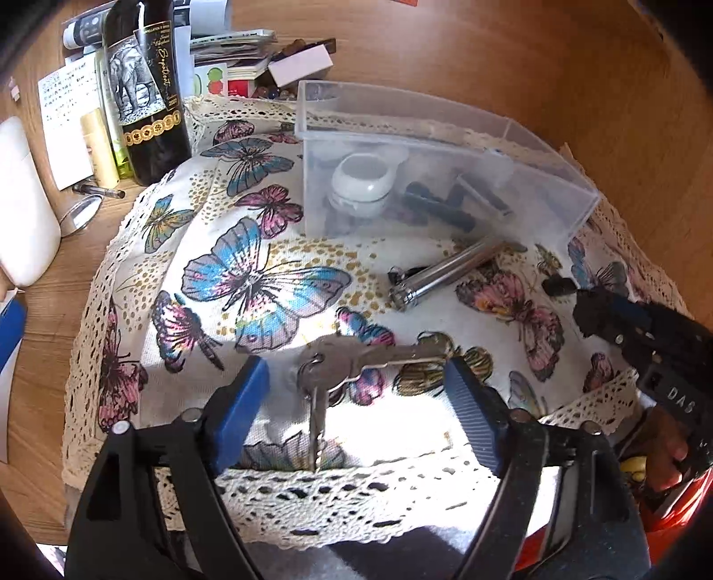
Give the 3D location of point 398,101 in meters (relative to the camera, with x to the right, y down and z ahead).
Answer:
(0.043, -0.195, 0.235)

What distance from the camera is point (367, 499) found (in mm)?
85

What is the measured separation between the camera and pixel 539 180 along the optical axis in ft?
0.487

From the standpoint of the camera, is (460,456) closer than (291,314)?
Yes

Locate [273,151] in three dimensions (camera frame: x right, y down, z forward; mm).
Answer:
(-79, -129, 229)

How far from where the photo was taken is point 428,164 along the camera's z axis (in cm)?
13.5

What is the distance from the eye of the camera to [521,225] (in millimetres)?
190

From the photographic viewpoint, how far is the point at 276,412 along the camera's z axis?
10.5 cm

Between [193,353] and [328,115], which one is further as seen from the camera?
[328,115]

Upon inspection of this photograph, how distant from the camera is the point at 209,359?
0.367 feet

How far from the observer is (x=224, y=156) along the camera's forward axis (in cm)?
21.1

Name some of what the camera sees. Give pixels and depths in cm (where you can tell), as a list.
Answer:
- butterfly cloth [250, 285]: 14.2 cm
- clear plastic bin [445, 178]
- chrome cylinder [450, 272]: 16.5 cm
- wine bottle [147, 89]

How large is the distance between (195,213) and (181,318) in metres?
0.097

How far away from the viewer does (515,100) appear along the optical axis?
0.343 m

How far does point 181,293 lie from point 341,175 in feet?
0.352

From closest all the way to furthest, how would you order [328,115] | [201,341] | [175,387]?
1. [175,387]
2. [201,341]
3. [328,115]

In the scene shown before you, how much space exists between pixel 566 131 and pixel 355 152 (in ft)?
1.590

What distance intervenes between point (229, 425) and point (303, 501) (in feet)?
0.150
